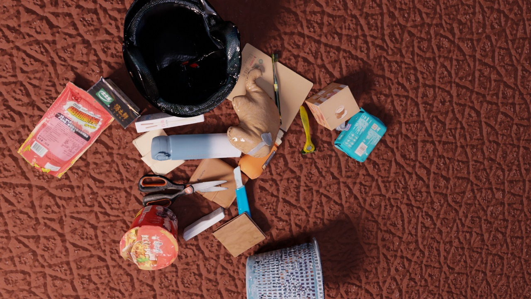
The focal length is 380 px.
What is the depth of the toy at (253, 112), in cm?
94.6
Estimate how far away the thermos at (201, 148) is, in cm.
94.2
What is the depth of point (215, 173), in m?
0.991
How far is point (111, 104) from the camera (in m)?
0.838
